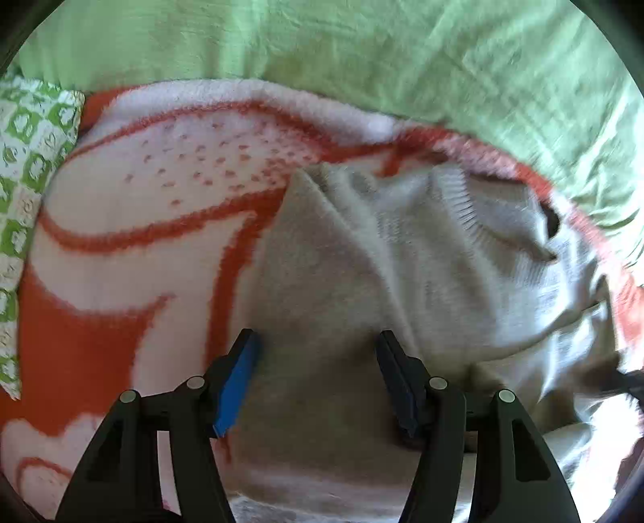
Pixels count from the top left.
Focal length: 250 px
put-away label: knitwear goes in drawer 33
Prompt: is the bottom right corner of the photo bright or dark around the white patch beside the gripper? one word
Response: bright

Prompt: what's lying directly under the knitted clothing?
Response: it's lying on a red and white patterned blanket.

Prompt: Kindly provide the distance between the point at (489, 332) and the small grey knitted sweater @ (403, 257). Roughly is fine.
Response: 76 mm.

Prompt: Compared with the point at (289, 128), is the small grey knitted sweater @ (403, 257) farther from the camera?
Response: No.

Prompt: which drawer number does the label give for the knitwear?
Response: the label says drawer 33.

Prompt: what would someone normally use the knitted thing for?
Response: it's normally worn on the upper body to keep warm.

Prompt: From the camera's point of view, is the point at (134, 177) more than 360 mm away?
Response: No.

